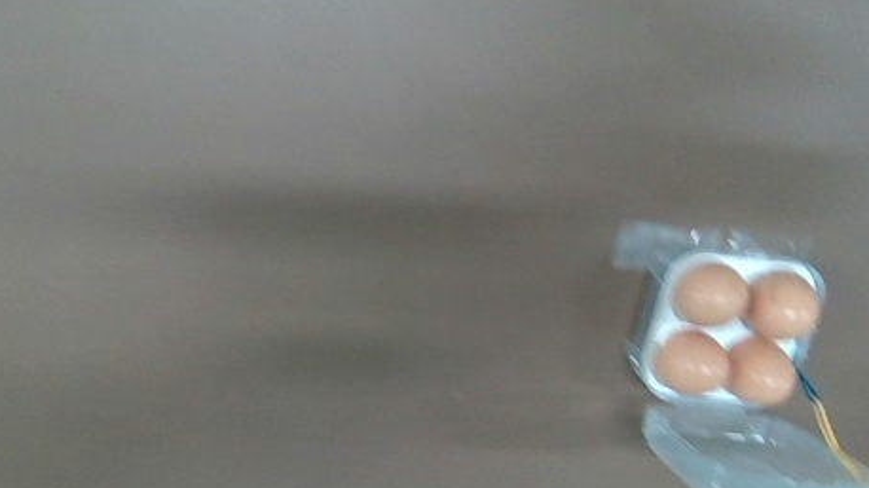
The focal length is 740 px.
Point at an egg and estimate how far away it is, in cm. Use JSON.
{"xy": [712, 293], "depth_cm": 44.0}
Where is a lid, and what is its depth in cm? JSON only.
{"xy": [742, 447], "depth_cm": 45.3}
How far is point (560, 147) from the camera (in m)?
0.46
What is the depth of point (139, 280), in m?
0.47
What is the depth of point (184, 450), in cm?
51.2
